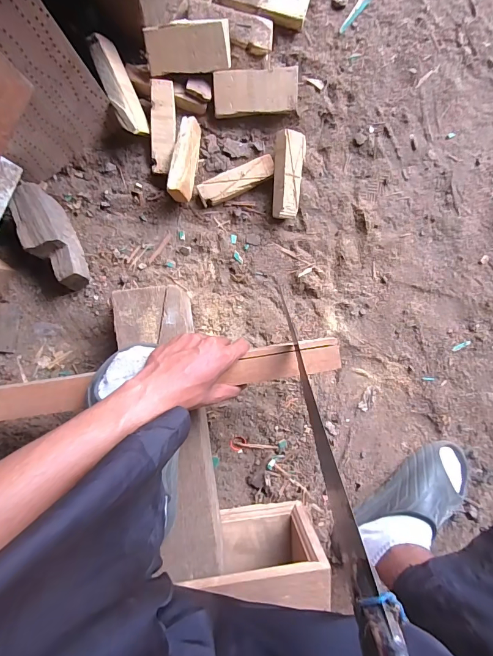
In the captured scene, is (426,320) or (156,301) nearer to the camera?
(156,301)

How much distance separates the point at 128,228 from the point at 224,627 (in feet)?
1.747

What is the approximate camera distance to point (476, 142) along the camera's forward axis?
23.33 inches

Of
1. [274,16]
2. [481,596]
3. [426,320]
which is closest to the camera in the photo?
[481,596]

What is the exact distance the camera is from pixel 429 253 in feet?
2.010

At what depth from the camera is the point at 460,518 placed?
65.8 cm

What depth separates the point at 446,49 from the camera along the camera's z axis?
1.832 ft

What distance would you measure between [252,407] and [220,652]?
1.061ft

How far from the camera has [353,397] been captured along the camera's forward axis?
2.065ft

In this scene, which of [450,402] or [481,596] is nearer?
[481,596]

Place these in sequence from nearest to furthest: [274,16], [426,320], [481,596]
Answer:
[481,596], [274,16], [426,320]

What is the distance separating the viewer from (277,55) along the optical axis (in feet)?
1.760

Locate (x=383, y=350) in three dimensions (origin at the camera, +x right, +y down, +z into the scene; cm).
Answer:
(24.4, 4.1, 62.5)

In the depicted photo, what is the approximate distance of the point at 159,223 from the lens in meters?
0.563

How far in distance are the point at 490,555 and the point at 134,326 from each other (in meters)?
0.568

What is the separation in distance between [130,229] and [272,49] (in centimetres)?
35.1

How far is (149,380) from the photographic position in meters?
0.368

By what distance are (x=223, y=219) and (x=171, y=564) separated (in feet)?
1.712

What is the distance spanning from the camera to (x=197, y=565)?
1.626 ft

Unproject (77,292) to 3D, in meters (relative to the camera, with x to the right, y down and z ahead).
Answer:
(-0.265, -0.056, 0.551)

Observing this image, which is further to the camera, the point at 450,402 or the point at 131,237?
the point at 450,402

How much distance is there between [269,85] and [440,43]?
294 mm

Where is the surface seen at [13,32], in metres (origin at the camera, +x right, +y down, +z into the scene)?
(-0.245, -0.312, 0.368)
